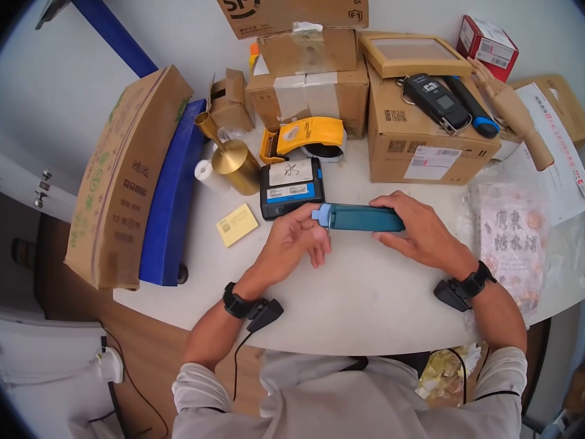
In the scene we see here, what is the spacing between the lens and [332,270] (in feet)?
1.241

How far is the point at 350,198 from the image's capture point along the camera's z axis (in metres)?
0.395

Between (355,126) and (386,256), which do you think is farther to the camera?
(355,126)

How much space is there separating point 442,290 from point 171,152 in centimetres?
55.8

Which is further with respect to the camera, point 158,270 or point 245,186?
point 245,186

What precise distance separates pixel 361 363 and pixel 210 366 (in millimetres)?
299

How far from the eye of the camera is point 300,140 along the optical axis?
1.207ft

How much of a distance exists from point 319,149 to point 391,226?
0.666 ft

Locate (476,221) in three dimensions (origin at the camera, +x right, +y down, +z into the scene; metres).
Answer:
(0.340, 0.004, 0.315)

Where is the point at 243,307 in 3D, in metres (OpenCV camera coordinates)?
(-0.076, 0.136, 0.324)

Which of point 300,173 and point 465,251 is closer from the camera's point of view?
point 465,251

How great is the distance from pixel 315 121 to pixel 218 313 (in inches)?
14.14

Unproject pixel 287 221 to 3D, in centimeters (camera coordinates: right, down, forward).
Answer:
(-0.7, 0.3, 30.0)

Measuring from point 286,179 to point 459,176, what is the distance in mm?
314

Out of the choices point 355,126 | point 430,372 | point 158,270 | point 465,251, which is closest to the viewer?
point 465,251

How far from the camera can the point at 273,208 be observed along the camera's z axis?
0.374m

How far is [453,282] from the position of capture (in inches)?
11.58

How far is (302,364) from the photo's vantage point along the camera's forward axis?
43.6 centimetres

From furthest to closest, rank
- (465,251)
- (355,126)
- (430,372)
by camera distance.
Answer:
(430,372) → (355,126) → (465,251)

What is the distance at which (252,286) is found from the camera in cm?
31.2

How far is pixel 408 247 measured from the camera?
11.37 inches

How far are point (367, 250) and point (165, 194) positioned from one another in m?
0.379

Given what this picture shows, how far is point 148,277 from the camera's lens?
0.336m
